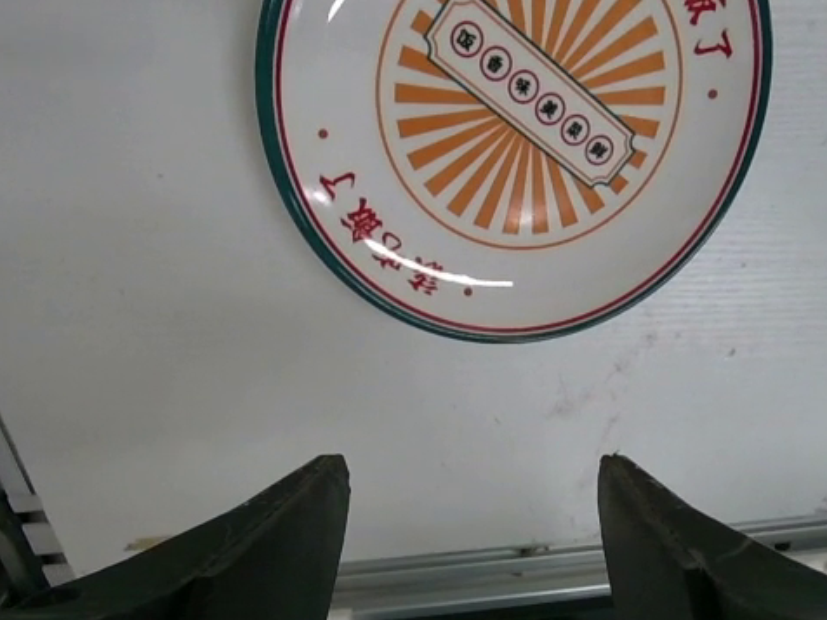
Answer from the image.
how far the racked plate at column 508, row 146 from gripper fingers Answer: 151 mm away.
